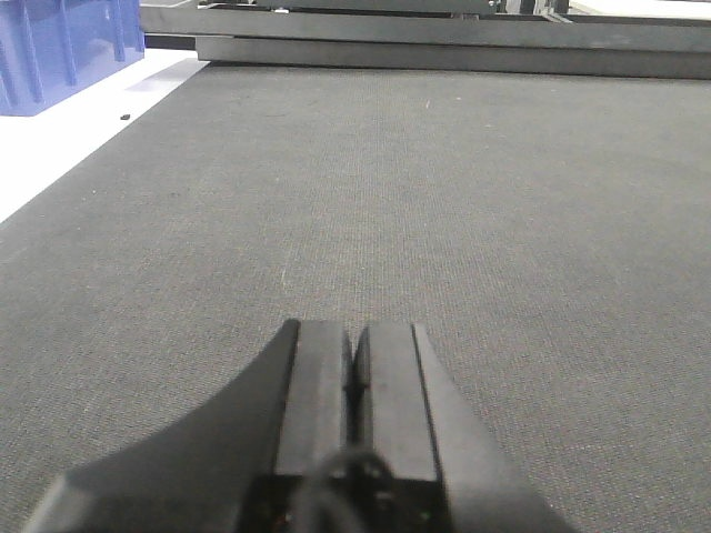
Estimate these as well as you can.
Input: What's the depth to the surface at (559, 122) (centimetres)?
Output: 70
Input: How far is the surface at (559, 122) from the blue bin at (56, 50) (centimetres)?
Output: 72
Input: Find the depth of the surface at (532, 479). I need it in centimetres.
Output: 24
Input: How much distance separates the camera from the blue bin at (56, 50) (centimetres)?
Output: 82
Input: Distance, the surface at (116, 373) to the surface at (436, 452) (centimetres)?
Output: 25
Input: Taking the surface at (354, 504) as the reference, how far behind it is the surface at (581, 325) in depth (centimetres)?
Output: 26
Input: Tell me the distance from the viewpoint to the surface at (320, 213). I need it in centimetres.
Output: 46
